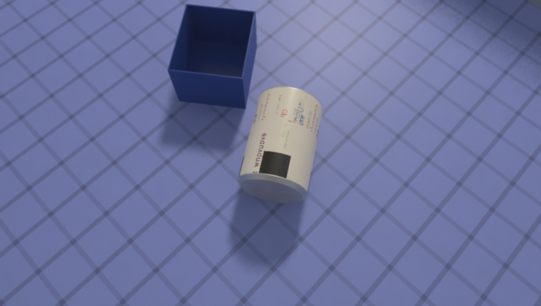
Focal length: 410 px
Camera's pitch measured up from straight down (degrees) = 24
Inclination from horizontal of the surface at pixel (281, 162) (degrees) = 10
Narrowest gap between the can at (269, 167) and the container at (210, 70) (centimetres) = 2
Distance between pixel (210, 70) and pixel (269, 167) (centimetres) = 20
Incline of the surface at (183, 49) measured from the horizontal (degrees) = 90
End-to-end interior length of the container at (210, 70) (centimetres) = 9
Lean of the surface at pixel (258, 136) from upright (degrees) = 49
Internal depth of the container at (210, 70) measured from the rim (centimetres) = 6
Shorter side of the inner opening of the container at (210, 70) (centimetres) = 8
